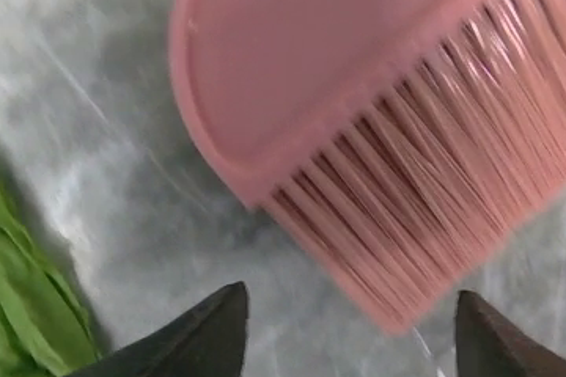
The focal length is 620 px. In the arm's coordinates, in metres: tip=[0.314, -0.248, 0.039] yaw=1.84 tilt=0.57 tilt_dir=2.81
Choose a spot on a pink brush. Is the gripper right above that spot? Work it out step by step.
Pink brush: at (417, 32)
Where the gripper would land: (328, 265)
Offset right in the image ≈ 0.023 m
Offset up in the image ≈ 0.060 m
Image right, in the arm's axes = (cos(yaw), sin(yaw)) = (cos(1.84), sin(1.84)) = (-0.266, 0.964)
Image up, in the arm's axes = (-sin(yaw), cos(yaw)) = (-0.964, -0.266)
Move = offset right × image right + offset up × image up = 0.023 × (-0.266, 0.964) + 0.060 × (-0.964, -0.266) = (-0.064, 0.006) m
Target = tip + move = (0.314, -0.248) + (-0.064, 0.006) = (0.250, -0.242) m
Distance to move = √((-0.064)² + 0.006²) = 0.064 m
Lined up (within 0.02 m)? 0.064 ≥ 0.02, so no
